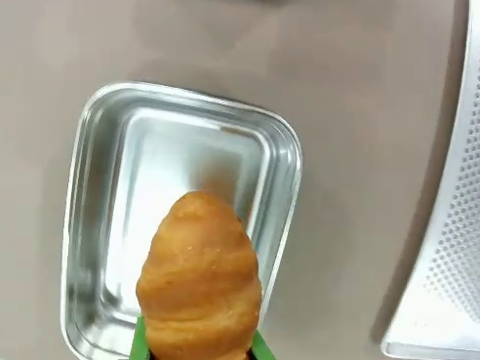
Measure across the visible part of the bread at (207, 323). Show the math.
Real span ≈ 3.8 cm
Edge pixels: (145, 323), (257, 323)
Apparent span = 257 - 145 = 112 px
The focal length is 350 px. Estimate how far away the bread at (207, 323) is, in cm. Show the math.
Depth = focal length * real span / apparent span = 350 * 3.8 / 112 = 11.9 cm
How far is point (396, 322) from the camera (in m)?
0.268
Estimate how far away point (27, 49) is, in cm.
22.0
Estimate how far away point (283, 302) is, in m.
0.270
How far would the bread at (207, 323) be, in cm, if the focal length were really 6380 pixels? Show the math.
Depth = focal length * real span / apparent span = 6380 * 3.8 / 112 = 216.5 cm
